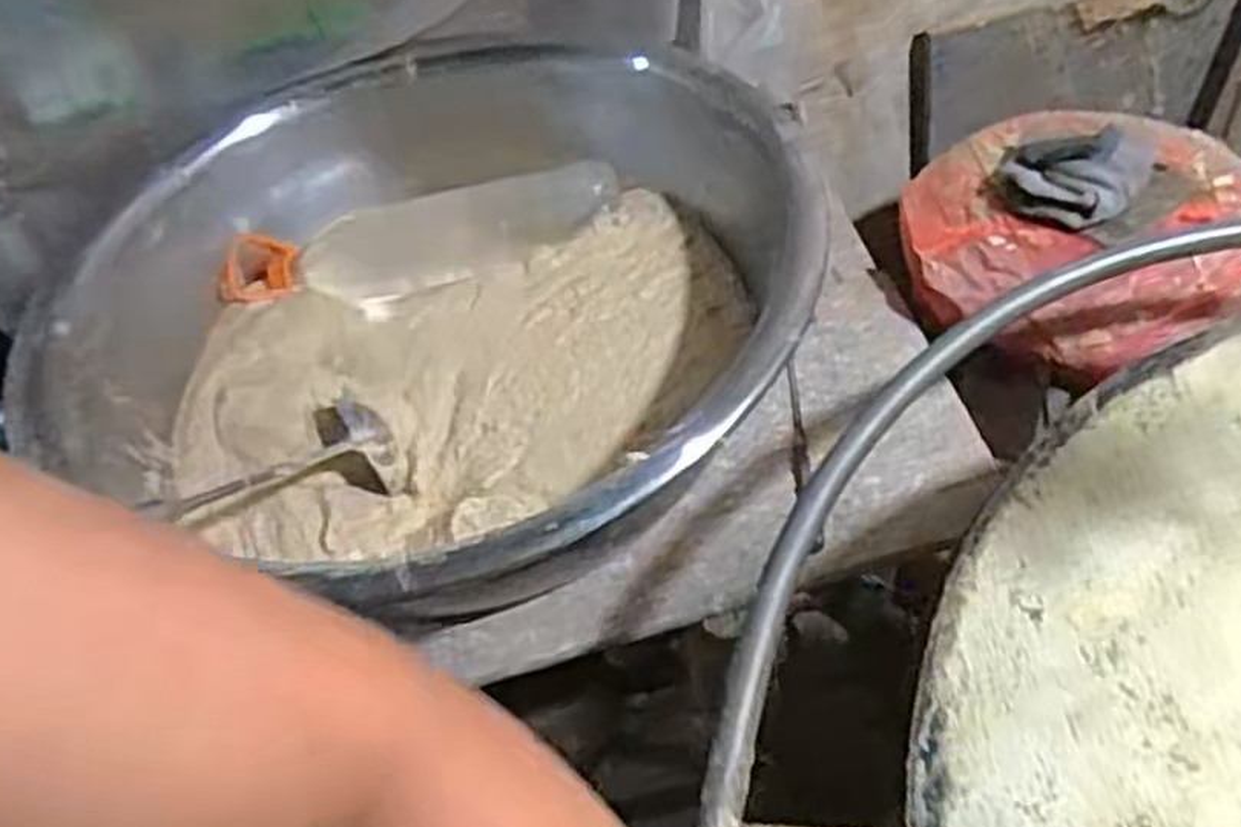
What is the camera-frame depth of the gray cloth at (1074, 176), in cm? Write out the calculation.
Edge pixels: (995, 193), (1155, 161)
True span across the view: about 14.5 cm
Span in pixels = sqrt((1155 - 995)^2 + (193 - 161)^2) = 163 px
Focal length: about 1050 px
Distance from the camera = focal length * true span / span in pixels = 1050 * 14.5 / 163 = 93.4 cm
